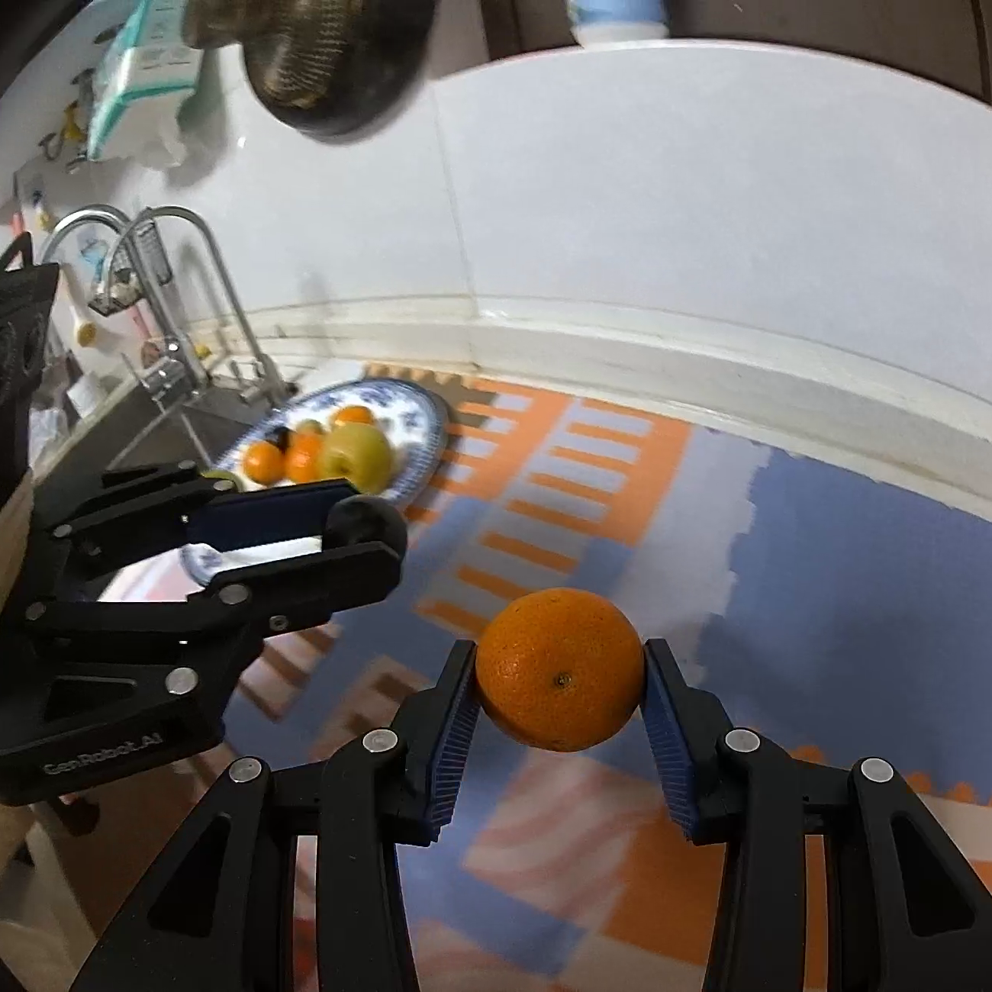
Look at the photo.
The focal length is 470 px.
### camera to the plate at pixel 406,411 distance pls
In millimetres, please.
324 mm.

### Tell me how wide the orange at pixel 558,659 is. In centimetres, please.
Something like 3.9 cm.

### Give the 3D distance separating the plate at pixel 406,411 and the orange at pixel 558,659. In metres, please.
Around 0.275 m, point to point.

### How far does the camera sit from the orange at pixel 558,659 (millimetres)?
It's about 100 mm away.

